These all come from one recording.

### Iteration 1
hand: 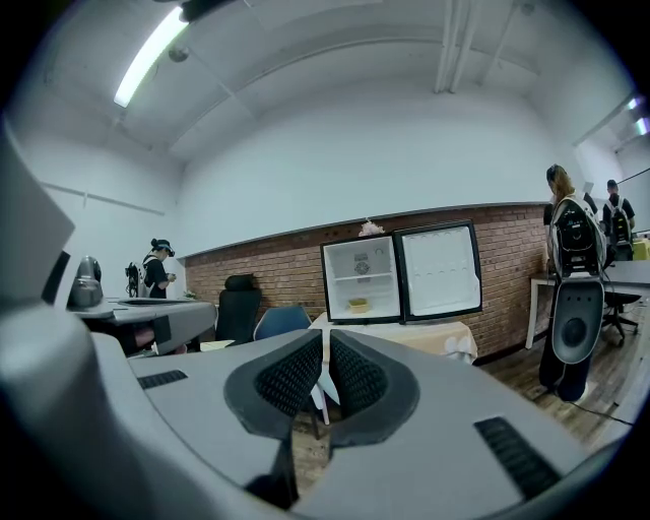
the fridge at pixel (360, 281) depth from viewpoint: 104cm
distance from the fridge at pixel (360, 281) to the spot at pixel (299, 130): 162cm

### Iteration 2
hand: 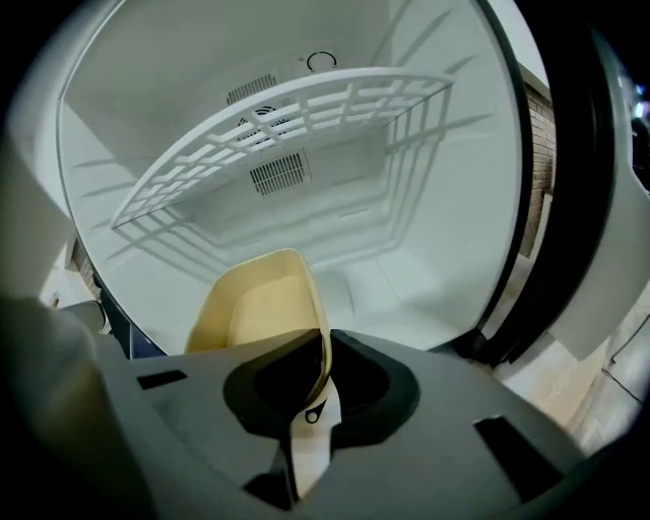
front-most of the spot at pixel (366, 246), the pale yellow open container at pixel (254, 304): The pale yellow open container at pixel (254, 304)
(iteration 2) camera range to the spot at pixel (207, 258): 25cm
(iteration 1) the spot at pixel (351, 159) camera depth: 119cm
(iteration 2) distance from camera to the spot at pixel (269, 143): 14cm
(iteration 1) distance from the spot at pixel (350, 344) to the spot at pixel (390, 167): 139cm
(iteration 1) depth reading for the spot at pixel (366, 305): 92cm
